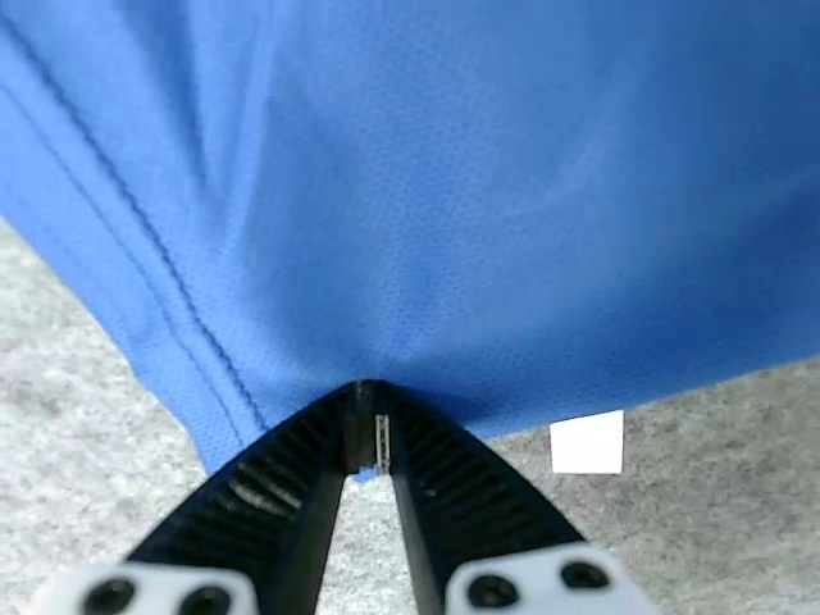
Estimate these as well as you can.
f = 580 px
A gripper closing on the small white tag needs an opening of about 0.6in.
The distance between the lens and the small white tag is 5.1in.
